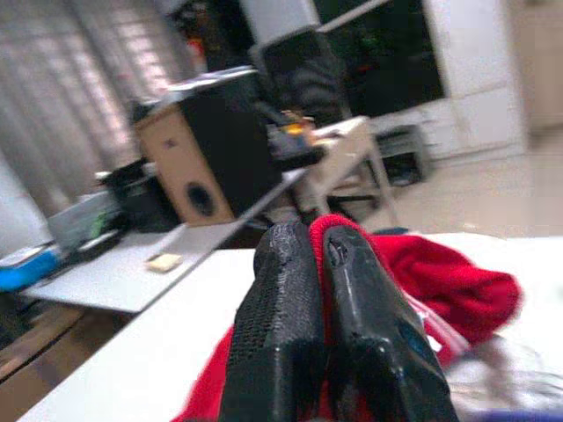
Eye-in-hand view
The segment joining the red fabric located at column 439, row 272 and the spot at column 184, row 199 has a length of 867 mm.
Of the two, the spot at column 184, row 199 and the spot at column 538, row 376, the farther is the spot at column 184, row 199.
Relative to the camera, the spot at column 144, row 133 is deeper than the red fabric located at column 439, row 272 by 722 mm.
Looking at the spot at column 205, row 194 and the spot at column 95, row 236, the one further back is the spot at column 95, row 236.
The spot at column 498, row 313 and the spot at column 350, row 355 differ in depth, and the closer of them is the spot at column 350, row 355.
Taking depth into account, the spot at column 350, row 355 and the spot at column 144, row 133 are 1011 mm apart.
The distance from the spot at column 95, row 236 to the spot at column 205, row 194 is 537 mm.
